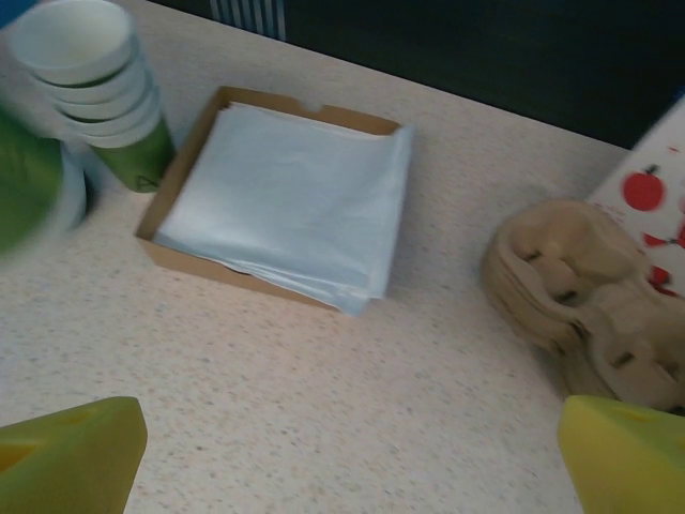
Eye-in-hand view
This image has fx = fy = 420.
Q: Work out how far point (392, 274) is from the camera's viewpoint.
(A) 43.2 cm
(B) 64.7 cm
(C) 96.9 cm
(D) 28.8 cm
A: A
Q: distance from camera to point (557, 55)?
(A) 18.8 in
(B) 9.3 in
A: A
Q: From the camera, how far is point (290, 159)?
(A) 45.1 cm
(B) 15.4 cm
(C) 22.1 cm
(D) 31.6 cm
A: A
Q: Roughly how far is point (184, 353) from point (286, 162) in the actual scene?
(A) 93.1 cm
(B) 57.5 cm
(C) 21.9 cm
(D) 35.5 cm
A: C
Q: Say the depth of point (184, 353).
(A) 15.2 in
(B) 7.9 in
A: A
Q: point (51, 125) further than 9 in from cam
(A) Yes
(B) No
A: A
